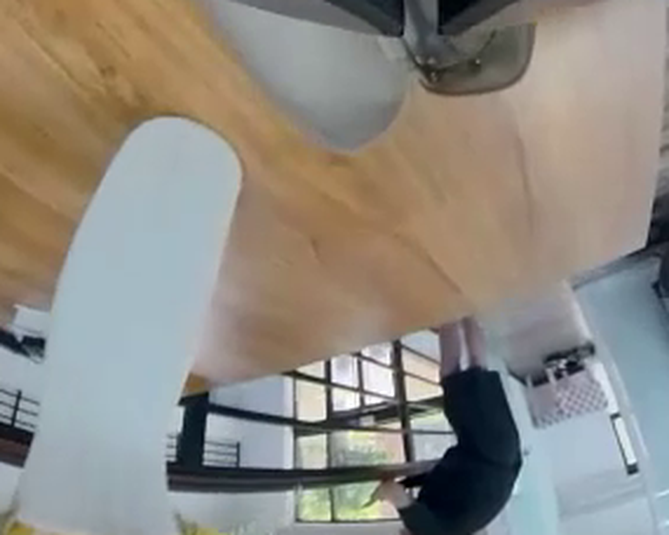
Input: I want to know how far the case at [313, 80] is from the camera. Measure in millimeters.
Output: 185 millimetres.
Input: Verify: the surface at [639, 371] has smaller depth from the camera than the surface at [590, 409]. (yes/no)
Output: Yes.
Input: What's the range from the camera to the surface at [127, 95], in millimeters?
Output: 217 millimetres.
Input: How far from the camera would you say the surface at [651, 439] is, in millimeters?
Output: 1586 millimetres.
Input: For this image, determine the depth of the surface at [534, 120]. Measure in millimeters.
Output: 229 millimetres.
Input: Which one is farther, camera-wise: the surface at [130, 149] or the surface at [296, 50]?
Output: The surface at [130, 149].
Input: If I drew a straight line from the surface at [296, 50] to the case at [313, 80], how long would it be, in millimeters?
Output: 20 millimetres.
